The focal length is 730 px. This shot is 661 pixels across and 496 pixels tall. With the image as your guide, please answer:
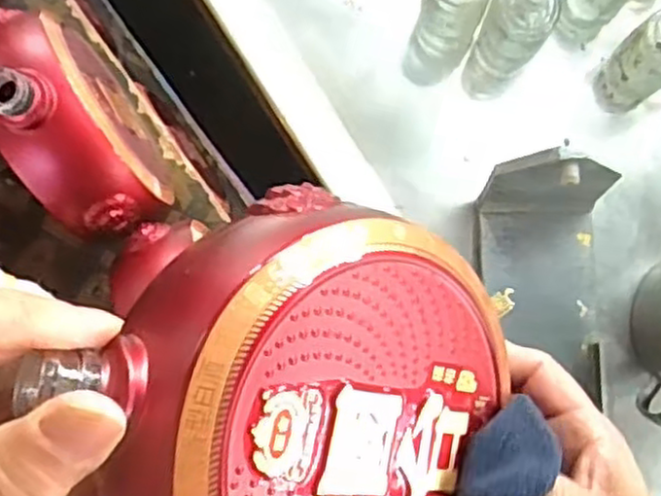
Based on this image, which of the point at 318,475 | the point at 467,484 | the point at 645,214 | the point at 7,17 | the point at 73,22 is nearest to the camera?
the point at 318,475

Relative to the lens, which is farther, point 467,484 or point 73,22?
point 73,22

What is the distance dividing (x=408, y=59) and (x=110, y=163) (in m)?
0.34

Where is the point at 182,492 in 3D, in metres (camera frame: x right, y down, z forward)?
(-0.037, 0.061, 0.183)

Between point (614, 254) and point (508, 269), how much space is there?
10.7 centimetres

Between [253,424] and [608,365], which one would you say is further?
[608,365]

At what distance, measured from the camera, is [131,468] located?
0.20 m

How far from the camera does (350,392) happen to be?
21.0 cm

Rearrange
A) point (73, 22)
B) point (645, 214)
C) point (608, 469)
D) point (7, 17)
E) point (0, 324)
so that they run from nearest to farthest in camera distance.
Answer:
point (0, 324), point (608, 469), point (7, 17), point (73, 22), point (645, 214)

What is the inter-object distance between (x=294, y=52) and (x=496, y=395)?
47.5 cm

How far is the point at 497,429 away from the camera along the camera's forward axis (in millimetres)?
241

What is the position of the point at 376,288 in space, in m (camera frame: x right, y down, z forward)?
(0.014, 0.012, 0.213)

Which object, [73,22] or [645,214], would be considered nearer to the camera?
[73,22]

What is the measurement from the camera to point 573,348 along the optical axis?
23.66 inches

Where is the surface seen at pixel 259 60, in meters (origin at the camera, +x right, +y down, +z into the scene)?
(-0.061, -0.164, 0.662)

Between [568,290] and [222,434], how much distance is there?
1.601 feet

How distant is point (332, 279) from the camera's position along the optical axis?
0.20 meters

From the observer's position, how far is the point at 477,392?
0.24 m

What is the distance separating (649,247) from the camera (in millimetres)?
632

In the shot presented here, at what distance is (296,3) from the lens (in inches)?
27.04

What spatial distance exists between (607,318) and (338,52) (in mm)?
344

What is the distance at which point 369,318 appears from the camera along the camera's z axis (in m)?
0.21

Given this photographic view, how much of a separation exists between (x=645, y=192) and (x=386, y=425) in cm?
51.2
